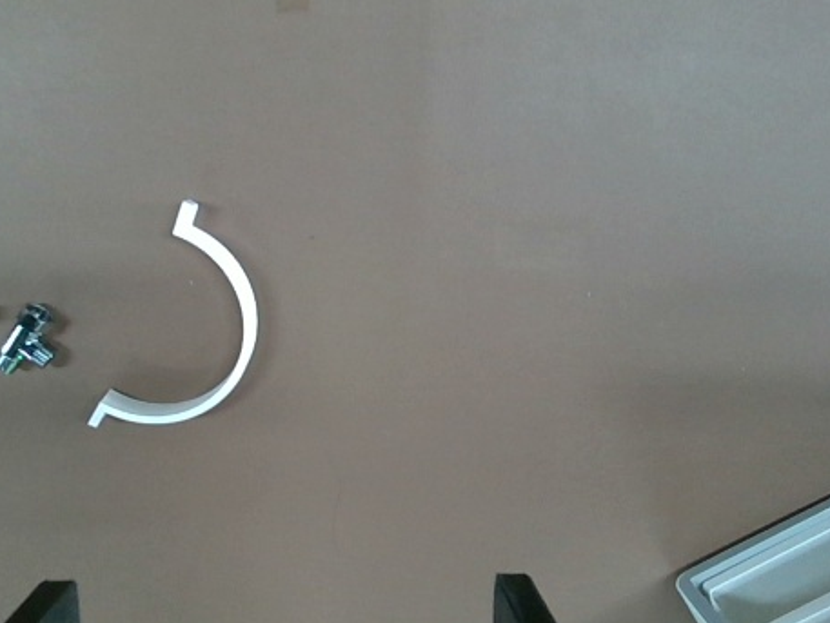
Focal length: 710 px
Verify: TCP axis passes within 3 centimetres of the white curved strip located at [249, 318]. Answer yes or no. No
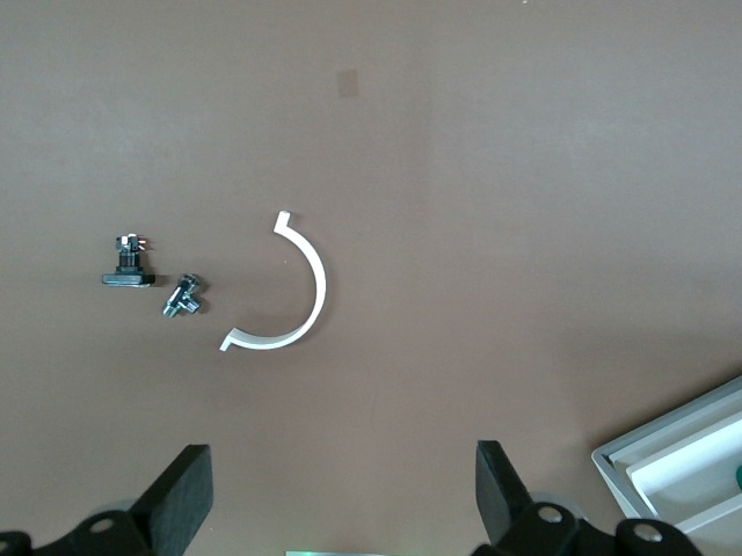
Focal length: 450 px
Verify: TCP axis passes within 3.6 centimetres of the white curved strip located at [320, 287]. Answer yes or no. No
